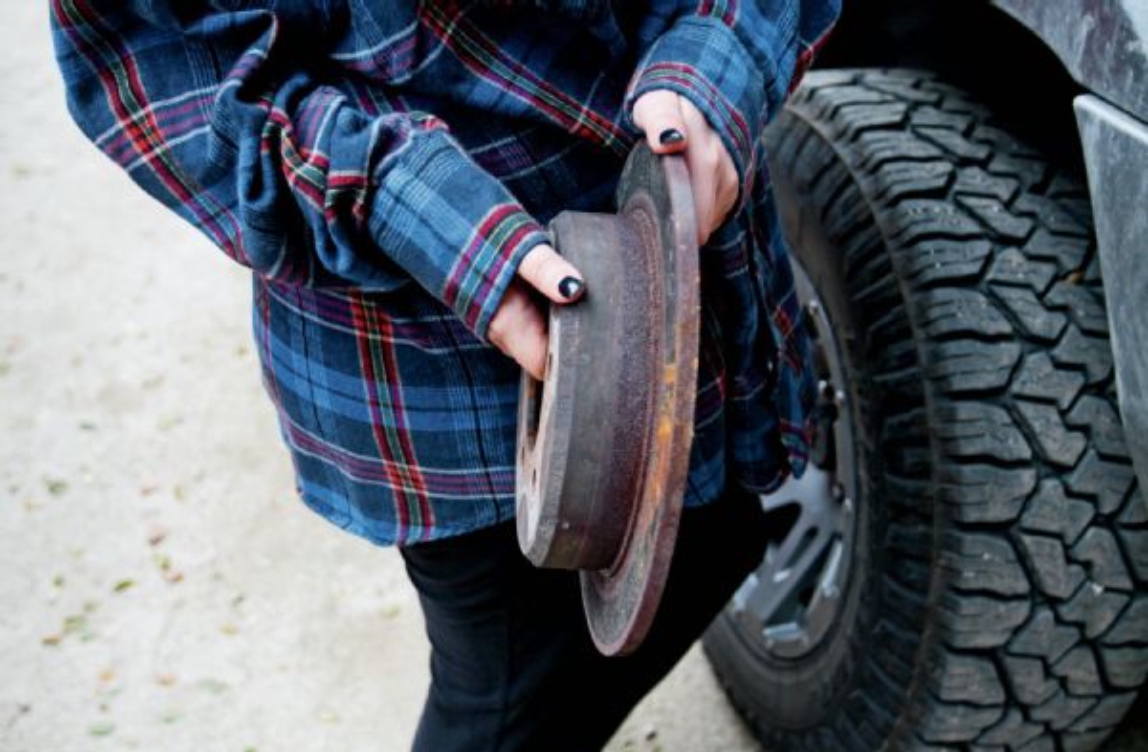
Query: Range to the rusty brake rotor located at (617, 404), in cm?
Result: Roughly 119.7 centimetres
Query: Quick question, how long is the rusty brake rotor located at (617, 404), in cm?
Result: Roughly 31.0 centimetres
